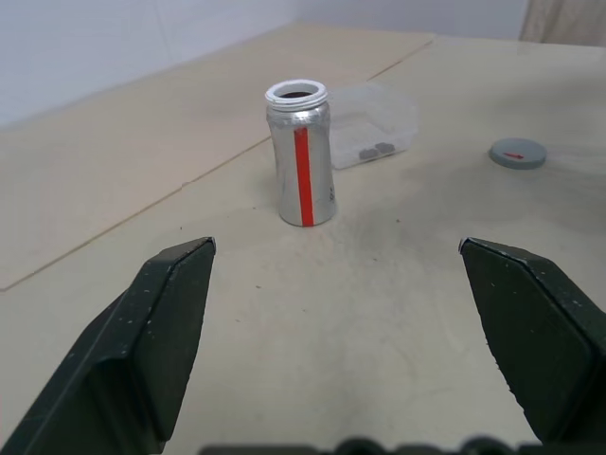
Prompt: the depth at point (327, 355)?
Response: 8.7 inches

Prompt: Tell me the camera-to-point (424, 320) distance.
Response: 9.2 inches

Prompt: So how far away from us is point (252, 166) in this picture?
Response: 15.7 inches

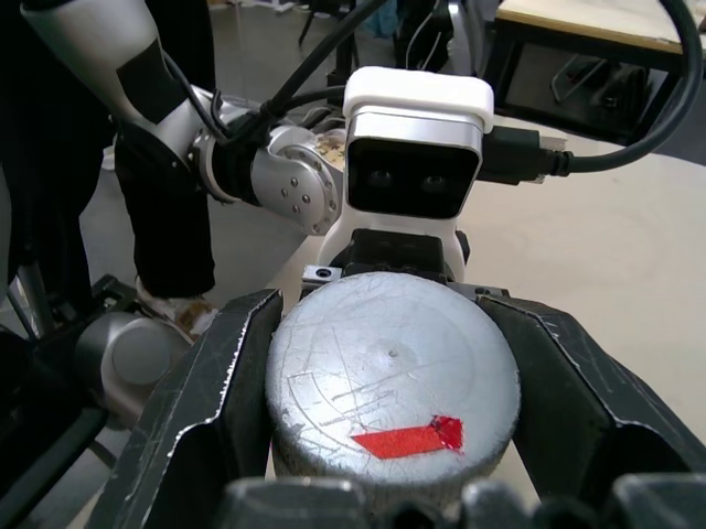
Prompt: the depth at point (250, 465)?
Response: 2.6 inches

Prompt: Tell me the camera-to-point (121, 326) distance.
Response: 16.2 inches

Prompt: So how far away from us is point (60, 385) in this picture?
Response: 14.8 inches

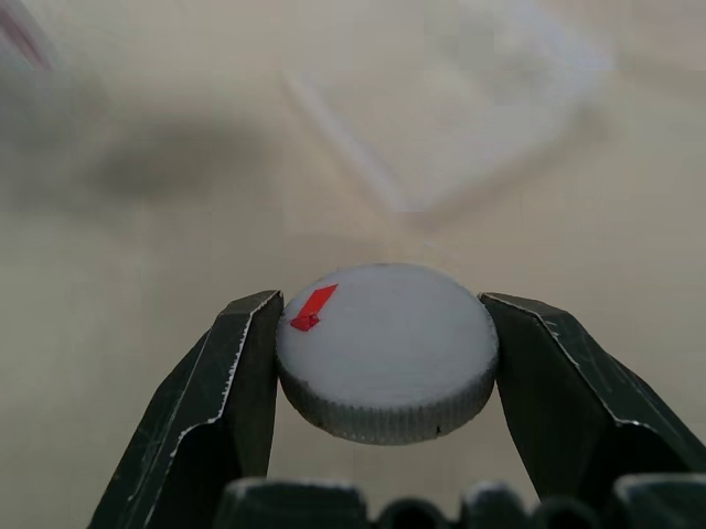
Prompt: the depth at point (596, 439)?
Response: 2.4 inches

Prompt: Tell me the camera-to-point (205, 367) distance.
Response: 2.6 inches

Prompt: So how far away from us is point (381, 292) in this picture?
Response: 3.9 inches

